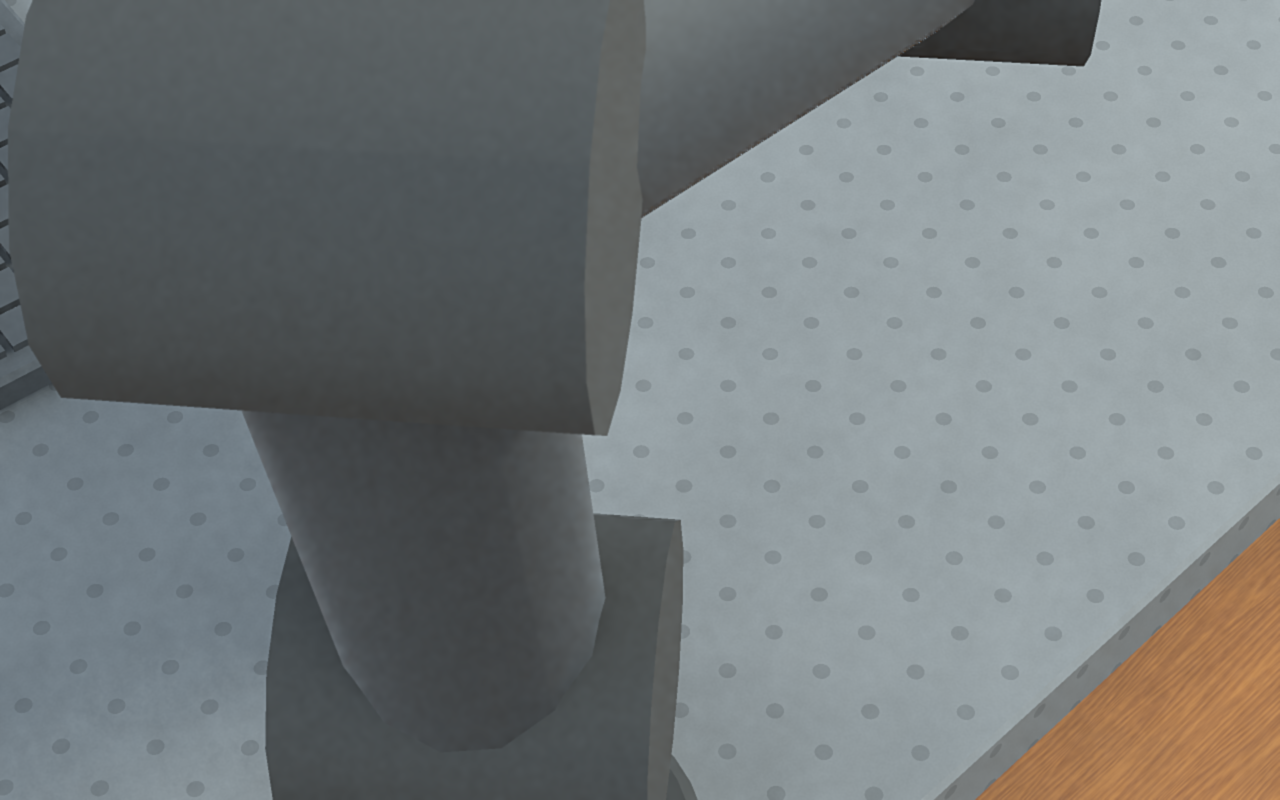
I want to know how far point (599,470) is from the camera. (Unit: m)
0.769 m.
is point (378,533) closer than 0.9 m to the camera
Yes.
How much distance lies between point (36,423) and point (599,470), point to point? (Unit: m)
0.194 m.
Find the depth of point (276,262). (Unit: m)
0.353 m.
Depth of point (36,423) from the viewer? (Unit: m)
0.789 m.
